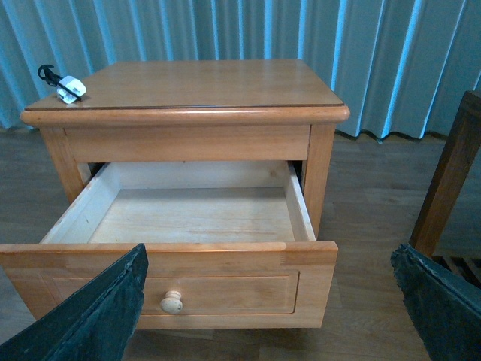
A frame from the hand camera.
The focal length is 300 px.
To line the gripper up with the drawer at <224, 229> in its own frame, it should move 3.8 centimeters left and 24.7 centimeters down.
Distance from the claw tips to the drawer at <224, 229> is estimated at 40.6 centimeters.
